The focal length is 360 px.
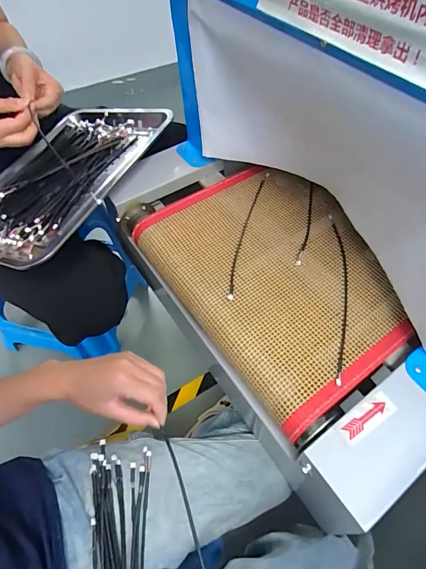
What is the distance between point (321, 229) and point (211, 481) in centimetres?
39.1

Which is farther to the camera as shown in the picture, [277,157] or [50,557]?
[277,157]

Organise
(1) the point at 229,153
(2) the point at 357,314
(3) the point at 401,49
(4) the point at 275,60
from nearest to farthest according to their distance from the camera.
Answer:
(3) the point at 401,49 → (4) the point at 275,60 → (2) the point at 357,314 → (1) the point at 229,153

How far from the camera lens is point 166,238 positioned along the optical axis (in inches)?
22.64

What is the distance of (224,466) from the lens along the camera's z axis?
504 millimetres

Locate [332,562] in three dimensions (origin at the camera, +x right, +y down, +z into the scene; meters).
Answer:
(0.142, 0.327, 0.429)

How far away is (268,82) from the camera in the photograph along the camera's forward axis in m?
0.446

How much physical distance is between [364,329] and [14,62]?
0.755 meters

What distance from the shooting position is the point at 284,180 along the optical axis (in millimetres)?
633

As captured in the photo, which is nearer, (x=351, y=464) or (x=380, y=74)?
(x=380, y=74)

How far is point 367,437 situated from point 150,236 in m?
0.408

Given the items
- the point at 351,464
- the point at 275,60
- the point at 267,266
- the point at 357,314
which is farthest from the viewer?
the point at 267,266

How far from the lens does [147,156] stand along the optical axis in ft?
2.247

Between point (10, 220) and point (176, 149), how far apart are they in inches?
12.21

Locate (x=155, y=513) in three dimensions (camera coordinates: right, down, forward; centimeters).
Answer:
(-6.7, 27.0, 44.5)

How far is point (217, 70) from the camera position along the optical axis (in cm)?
53.4

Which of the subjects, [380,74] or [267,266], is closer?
[380,74]

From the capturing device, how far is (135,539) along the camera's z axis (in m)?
0.421

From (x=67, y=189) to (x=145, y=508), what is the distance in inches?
19.42

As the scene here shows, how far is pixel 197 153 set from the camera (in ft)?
2.179

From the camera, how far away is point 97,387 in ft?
1.223

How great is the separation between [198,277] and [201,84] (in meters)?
0.327

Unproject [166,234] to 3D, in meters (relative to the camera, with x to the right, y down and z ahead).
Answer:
(-0.073, -0.081, 0.578)
